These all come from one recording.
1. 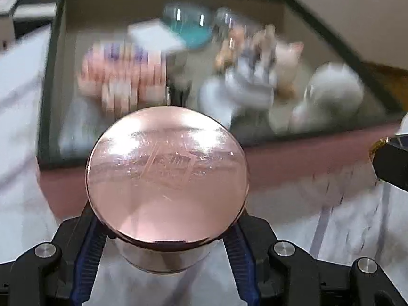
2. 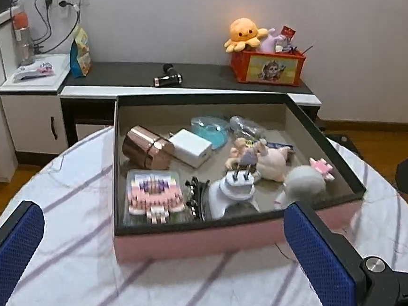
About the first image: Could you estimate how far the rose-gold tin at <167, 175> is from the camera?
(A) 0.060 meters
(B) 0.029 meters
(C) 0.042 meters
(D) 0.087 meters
(D) 0.087 meters
